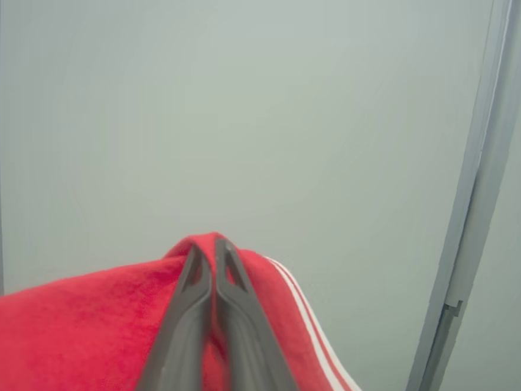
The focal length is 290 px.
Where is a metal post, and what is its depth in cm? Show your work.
Location: (466, 247)
Edge pixels: (452, 209), (491, 218)
Size in the image = sqrt((491 - 452)**2 + (218 - 209)**2) = 40 px
Real size ~ 7.5 cm
Distance from the camera = focal length * real size / size in the image = 290 * 7.5 / 40 = 54.4 cm
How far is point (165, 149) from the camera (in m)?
0.58
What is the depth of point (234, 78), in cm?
53.7
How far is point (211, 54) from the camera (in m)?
0.54
